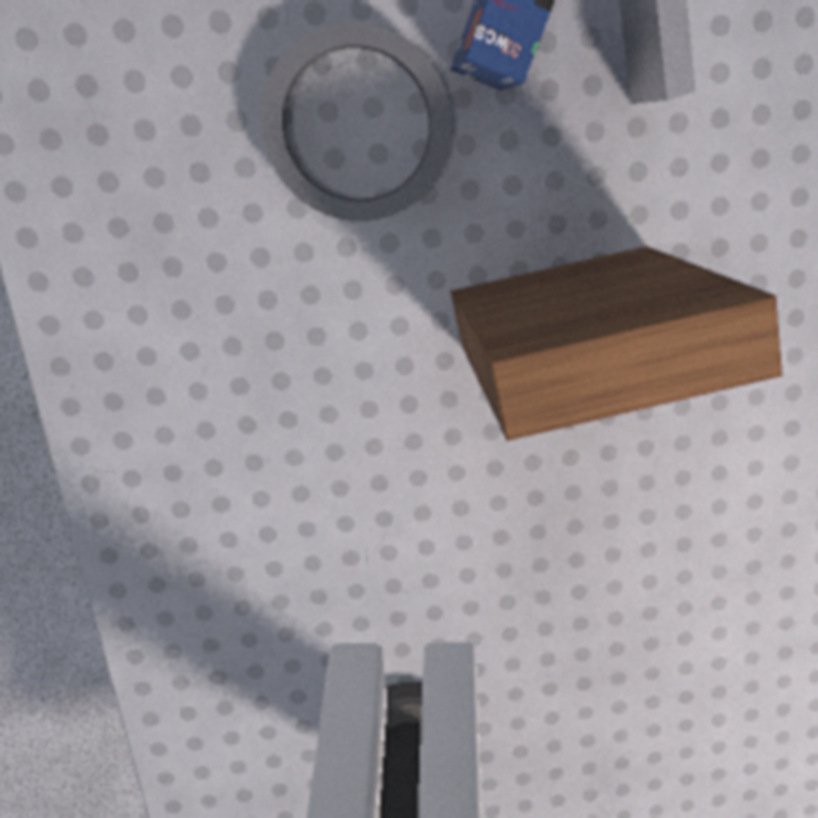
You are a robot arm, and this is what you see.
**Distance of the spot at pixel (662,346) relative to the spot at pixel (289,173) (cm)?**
21.5cm

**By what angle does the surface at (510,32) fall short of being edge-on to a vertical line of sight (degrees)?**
90 degrees

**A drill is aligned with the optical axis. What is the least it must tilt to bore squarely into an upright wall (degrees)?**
72 degrees

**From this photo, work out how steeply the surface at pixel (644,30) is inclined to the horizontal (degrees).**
90 degrees

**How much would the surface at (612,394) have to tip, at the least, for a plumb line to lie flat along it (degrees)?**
90 degrees

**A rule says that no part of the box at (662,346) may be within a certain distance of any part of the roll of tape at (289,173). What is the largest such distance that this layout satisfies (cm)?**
5.4cm

